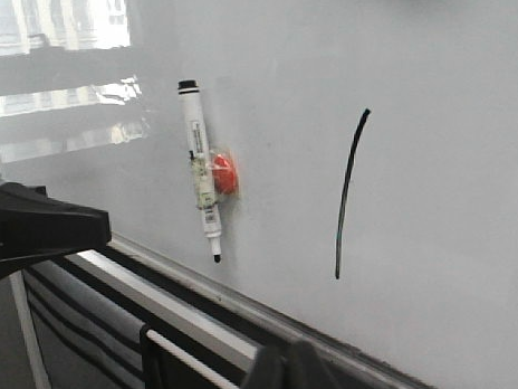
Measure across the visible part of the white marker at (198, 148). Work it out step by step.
Real size ≈ 13.6 cm
Opposite edges: (187, 81), (218, 262)
Apparent size = √((218 - 187)² + (262 - 81)²) = 184 px
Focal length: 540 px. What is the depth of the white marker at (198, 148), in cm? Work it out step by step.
Distance from the camera = focal length × real size / apparent size = 540 × 13.6 / 184 = 39.9 cm
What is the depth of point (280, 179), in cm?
37.1
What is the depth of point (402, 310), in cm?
32.2
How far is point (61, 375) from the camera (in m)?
0.917
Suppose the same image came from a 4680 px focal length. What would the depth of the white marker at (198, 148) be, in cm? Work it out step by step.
Distance from the camera = focal length × real size / apparent size = 4680 × 13.6 / 184 = 345.9 cm
